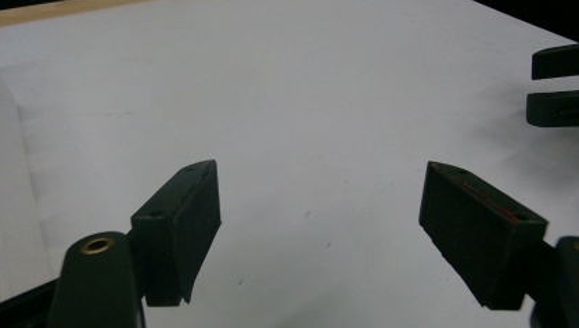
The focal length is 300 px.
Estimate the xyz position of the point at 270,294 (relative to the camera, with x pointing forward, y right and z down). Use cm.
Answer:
(14.9, -0.9, 6.5)

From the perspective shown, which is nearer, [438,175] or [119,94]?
[438,175]

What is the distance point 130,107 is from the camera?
22.8 centimetres

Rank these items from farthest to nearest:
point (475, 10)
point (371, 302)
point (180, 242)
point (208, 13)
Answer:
point (475, 10) → point (208, 13) → point (371, 302) → point (180, 242)

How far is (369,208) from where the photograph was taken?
184 millimetres

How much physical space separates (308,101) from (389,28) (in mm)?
169

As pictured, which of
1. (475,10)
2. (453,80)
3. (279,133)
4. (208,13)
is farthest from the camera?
(475,10)

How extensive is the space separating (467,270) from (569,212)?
173 mm

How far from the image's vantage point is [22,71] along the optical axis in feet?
0.81

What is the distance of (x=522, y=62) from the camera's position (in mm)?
306

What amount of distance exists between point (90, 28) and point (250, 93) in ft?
0.61

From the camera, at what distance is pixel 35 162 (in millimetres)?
190

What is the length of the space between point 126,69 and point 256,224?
0.19m

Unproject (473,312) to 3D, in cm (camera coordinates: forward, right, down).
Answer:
(14.9, 9.2, 7.4)

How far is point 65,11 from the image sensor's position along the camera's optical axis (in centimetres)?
33.8

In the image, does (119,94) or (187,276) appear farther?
(119,94)

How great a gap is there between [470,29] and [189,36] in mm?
317

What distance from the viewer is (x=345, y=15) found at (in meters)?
0.35

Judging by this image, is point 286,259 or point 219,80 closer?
point 286,259

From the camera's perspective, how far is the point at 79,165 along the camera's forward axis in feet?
0.63

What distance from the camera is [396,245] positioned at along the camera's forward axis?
0.555 ft

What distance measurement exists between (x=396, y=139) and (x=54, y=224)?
0.22 metres

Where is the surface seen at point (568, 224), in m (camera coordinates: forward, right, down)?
(0.184, 0.173, 0.038)
